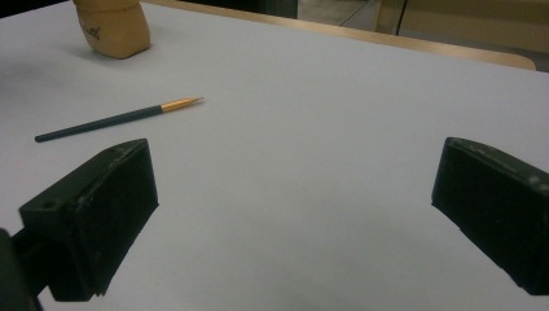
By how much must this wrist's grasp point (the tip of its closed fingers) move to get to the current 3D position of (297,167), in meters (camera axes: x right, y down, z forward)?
(0.009, 0.003, 0.105)

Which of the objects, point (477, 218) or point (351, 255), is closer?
point (477, 218)

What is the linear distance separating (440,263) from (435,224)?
0.026m

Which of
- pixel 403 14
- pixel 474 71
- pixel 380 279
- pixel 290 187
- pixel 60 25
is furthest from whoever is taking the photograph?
pixel 403 14

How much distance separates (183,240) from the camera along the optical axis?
174mm

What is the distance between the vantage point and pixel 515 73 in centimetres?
31.6

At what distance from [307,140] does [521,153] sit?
0.550ft

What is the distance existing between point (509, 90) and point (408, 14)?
4.249ft

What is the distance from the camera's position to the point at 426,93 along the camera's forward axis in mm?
290

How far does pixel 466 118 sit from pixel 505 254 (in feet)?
0.756

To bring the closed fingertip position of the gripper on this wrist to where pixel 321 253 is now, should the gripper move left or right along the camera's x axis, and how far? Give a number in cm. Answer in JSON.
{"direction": "right", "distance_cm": 1.9}

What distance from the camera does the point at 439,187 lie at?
0.282ft

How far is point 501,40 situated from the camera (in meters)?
1.234

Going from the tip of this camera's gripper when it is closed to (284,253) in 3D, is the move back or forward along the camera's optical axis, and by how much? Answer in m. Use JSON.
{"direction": "forward", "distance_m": 0.054}

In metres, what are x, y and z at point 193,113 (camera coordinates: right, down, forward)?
(-0.078, -0.041, 0.273)

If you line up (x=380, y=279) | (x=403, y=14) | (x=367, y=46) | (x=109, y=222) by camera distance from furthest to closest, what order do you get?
(x=403, y=14), (x=367, y=46), (x=380, y=279), (x=109, y=222)

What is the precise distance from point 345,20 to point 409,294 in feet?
9.114

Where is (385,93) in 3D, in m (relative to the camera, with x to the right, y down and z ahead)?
(0.116, -0.064, 0.292)

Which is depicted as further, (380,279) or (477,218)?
(380,279)

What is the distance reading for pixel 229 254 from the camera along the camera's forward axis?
16.6cm

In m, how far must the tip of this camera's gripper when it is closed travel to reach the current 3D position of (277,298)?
0.077

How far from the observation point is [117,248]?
67 millimetres

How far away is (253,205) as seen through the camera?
193 millimetres

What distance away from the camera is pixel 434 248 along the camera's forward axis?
165mm

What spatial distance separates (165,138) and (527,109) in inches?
13.24

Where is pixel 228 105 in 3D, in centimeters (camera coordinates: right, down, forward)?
(-4.6, -5.0, 28.2)

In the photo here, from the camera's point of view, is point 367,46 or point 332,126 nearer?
point 332,126
